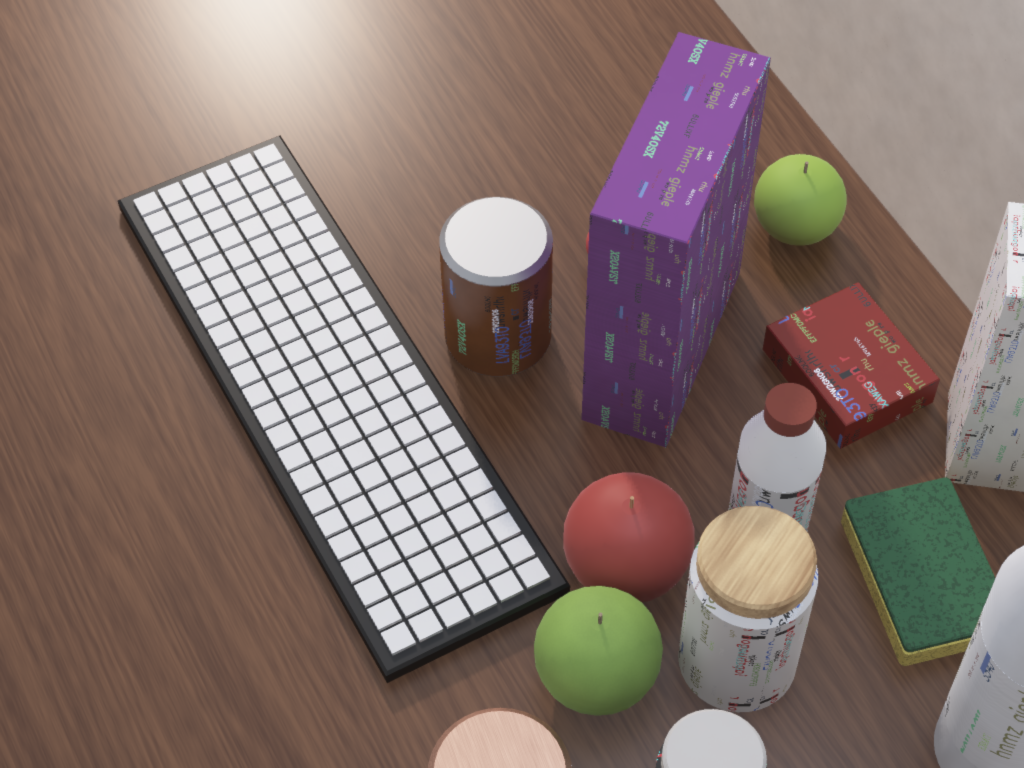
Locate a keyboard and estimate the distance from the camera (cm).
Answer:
[342, 409], 130.0 cm

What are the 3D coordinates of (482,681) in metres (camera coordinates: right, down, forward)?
(-0.018, 0.184, 1.205)

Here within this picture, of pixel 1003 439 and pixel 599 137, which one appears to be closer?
pixel 1003 439

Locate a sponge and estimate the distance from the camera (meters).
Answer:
[920,567], 1.219 meters

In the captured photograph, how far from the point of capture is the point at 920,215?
203.1 centimetres

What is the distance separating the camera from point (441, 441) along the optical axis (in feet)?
4.217

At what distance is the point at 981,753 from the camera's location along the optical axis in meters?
1.114

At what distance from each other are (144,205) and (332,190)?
13.6 centimetres

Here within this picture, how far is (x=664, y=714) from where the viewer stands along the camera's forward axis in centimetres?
119.1

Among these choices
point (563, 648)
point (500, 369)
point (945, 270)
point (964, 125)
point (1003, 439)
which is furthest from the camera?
point (945, 270)

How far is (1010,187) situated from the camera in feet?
6.073

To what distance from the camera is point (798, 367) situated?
130.5 centimetres

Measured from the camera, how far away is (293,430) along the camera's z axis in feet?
4.247

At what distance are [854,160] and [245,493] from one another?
3.428 ft

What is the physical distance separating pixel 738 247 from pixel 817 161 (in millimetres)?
93

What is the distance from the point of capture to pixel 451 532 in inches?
49.05

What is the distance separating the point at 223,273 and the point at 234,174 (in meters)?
0.093

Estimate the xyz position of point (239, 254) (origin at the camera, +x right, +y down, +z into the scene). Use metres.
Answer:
(-0.192, -0.091, 1.376)

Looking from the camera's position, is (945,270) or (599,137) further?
(945,270)
